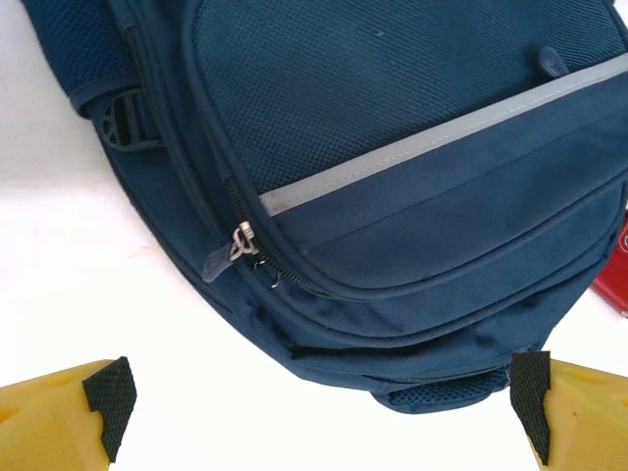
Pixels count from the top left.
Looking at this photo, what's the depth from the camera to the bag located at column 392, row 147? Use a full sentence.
The bag located at column 392, row 147 lies at roughly 163 millimeters from the camera.
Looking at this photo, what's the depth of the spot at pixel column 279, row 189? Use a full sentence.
The spot at pixel column 279, row 189 lies at roughly 147 millimeters from the camera.
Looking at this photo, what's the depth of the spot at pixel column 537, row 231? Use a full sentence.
The spot at pixel column 537, row 231 lies at roughly 188 millimeters from the camera.
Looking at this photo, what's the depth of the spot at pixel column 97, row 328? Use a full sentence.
The spot at pixel column 97, row 328 lies at roughly 224 millimeters from the camera.
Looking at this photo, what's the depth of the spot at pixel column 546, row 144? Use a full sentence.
The spot at pixel column 546, row 144 lies at roughly 193 millimeters from the camera.
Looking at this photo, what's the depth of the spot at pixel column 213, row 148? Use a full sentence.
The spot at pixel column 213, row 148 lies at roughly 151 millimeters from the camera.
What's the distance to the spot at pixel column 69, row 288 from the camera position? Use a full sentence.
The z-distance from the camera to the spot at pixel column 69, row 288 is 221 millimeters.
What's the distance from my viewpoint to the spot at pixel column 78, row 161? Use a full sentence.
The picture puts the spot at pixel column 78, row 161 at a depth of 227 millimeters.
